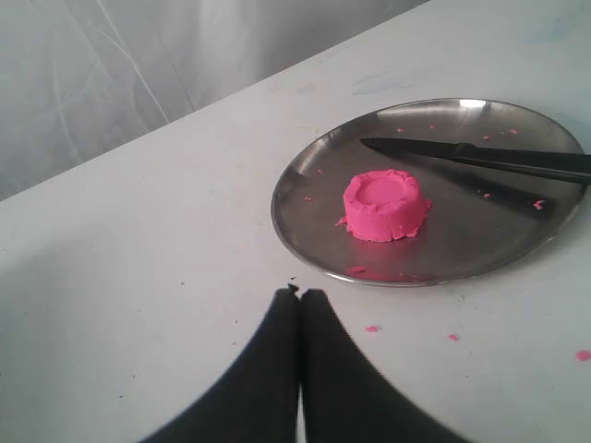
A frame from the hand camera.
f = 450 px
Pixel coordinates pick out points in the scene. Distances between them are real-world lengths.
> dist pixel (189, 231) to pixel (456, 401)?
Approx. 11.8 inches.
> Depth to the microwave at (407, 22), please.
This image doesn't seem to have a microwave in it.
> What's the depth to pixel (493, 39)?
Approx. 23.8 inches.
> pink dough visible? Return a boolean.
True
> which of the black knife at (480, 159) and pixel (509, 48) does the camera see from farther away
Pixel (509, 48).
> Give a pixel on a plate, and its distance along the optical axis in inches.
(305, 231), 15.5 inches
